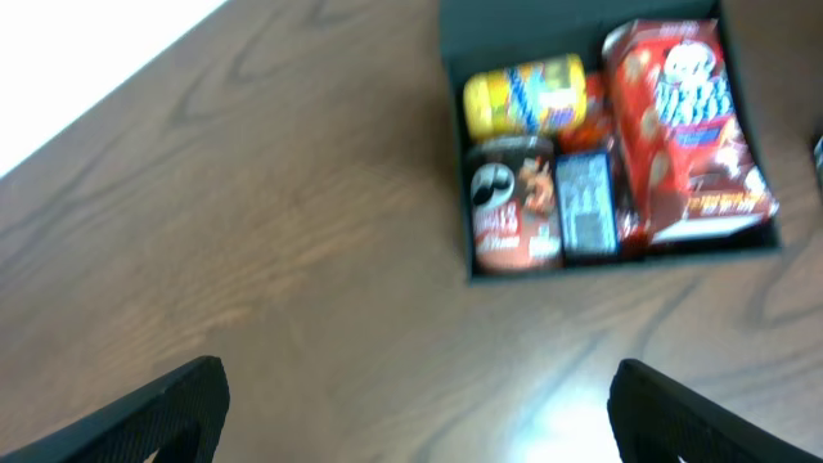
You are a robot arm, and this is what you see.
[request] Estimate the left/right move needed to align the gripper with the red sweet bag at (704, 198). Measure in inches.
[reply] 6.7 right
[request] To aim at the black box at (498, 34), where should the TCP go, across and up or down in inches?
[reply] 2.5 right; 2.7 up
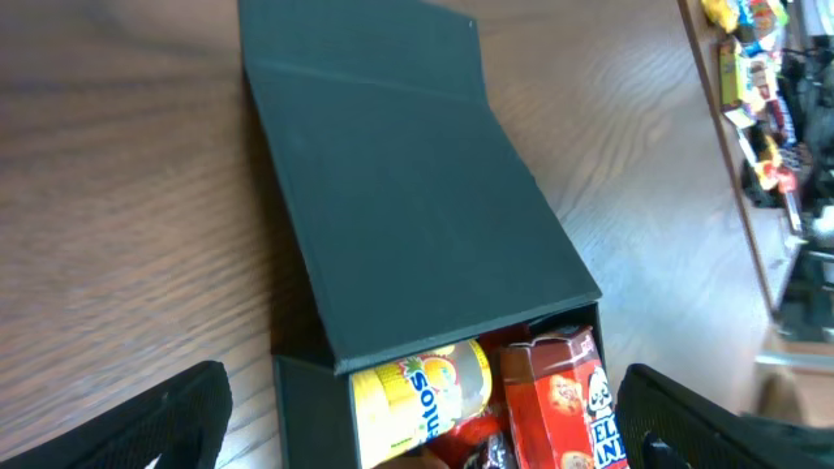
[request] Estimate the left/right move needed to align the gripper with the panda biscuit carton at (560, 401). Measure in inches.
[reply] 3.1 right
